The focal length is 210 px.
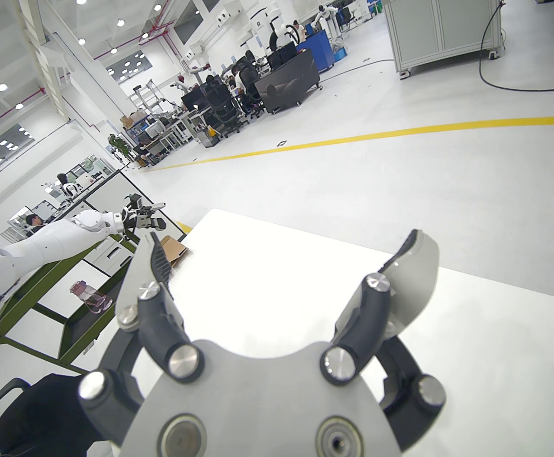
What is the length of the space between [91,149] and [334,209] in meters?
5.443

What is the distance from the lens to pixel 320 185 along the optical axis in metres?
1.683

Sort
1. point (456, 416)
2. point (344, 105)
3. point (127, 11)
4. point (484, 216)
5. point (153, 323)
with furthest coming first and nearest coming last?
1. point (127, 11)
2. point (344, 105)
3. point (484, 216)
4. point (456, 416)
5. point (153, 323)

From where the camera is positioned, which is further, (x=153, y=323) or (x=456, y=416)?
(x=456, y=416)

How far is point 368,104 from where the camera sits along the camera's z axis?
7.672 feet

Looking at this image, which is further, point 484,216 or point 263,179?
point 263,179

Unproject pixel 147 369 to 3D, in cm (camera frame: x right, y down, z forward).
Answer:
(-28.3, 34.6, 43.2)

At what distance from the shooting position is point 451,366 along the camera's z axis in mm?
219

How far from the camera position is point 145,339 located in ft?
0.206

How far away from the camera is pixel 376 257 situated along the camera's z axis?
36.3 centimetres

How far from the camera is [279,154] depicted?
2.513 meters

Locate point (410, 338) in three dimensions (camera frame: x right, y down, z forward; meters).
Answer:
(0.183, 0.164, 0.260)

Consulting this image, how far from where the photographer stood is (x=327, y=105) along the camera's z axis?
290.5 centimetres

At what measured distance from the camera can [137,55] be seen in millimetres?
5240

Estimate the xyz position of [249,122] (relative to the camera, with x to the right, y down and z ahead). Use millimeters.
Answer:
(-504, -1949, 4295)

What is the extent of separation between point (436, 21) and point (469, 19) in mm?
276

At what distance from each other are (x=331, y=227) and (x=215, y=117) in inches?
130.99

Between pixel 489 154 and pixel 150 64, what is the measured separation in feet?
24.488

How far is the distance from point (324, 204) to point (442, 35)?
2.103 m

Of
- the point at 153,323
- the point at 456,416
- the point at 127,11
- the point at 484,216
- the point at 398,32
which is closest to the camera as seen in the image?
the point at 153,323

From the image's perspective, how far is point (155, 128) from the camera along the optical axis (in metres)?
4.043

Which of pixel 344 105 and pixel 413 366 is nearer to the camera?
pixel 413 366

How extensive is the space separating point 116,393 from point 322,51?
4821mm
